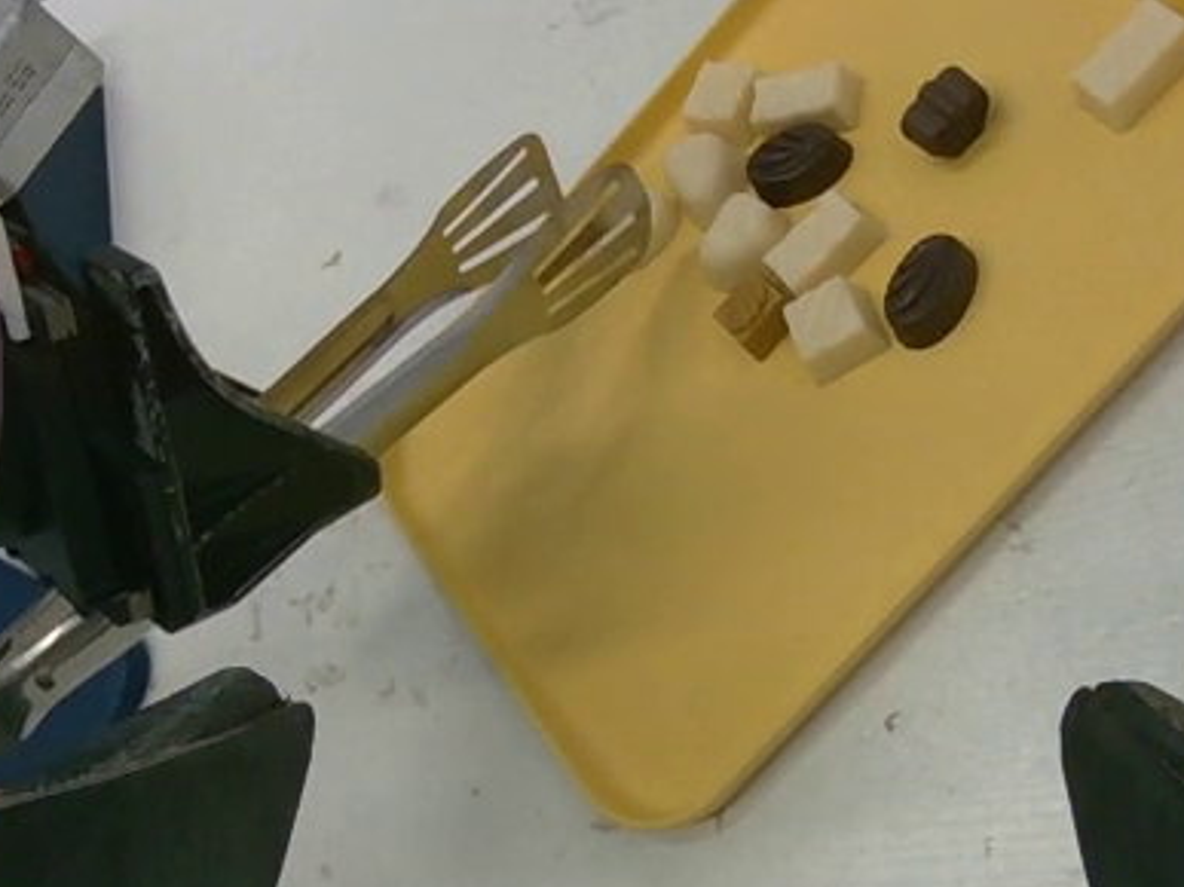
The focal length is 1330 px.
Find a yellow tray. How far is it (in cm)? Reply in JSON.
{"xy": [689, 518], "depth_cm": 44.3}
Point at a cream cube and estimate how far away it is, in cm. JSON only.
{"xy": [1157, 44], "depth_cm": 39.0}
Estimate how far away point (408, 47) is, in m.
0.607
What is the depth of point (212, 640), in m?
0.551
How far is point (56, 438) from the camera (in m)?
0.317
